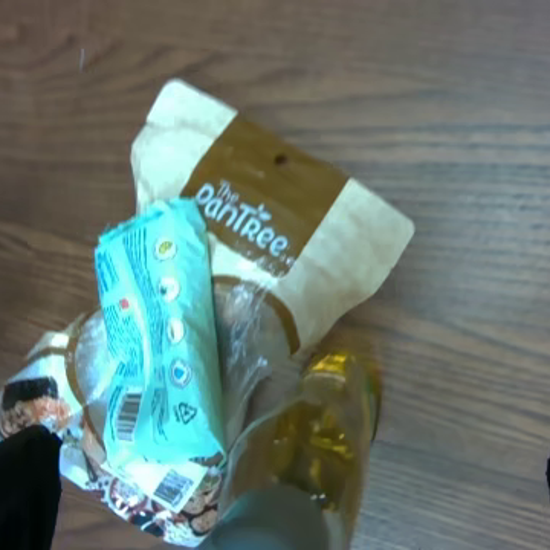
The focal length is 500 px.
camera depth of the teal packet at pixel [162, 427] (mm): 222
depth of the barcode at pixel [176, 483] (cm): 25
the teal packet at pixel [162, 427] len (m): 0.12
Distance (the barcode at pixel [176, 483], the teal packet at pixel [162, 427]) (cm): 5
